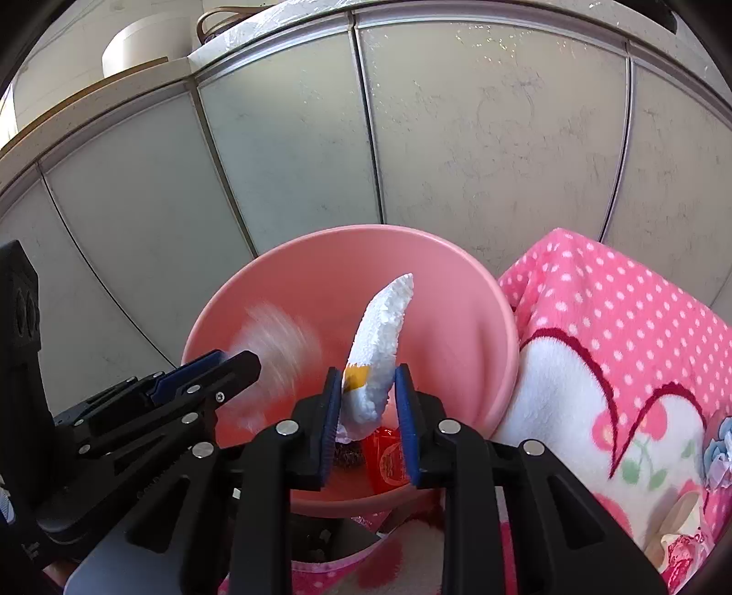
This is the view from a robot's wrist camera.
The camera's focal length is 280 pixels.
Along the camera's viewing axis, the spot at pixel (216, 104) is 0.406 m out.
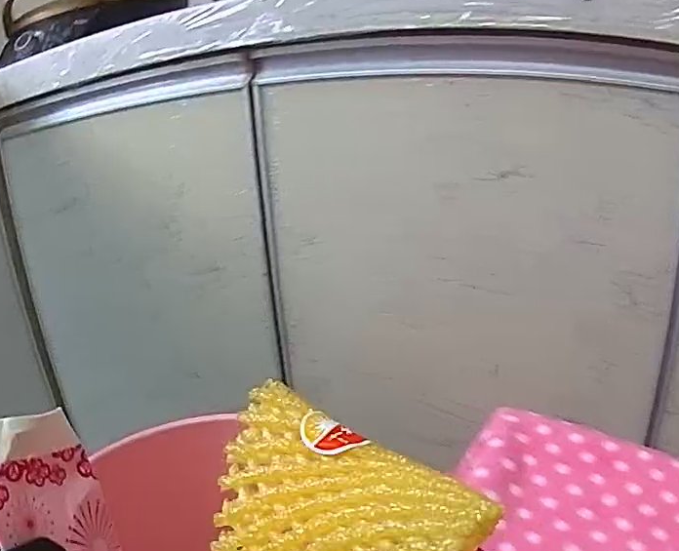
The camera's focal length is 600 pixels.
Along the camera's viewing axis, the spot at pixel (216, 68) is 0.555 m out.
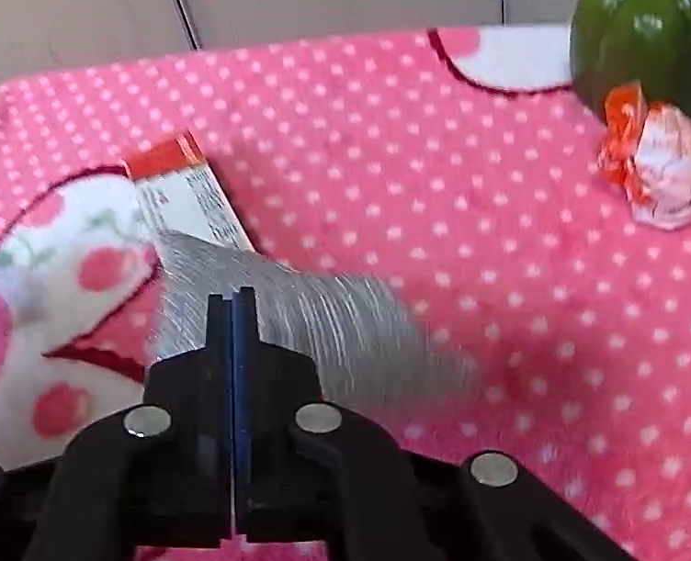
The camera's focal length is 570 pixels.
Along the camera's viewing axis, the spot at pixel (503, 314) is 0.231 m out.
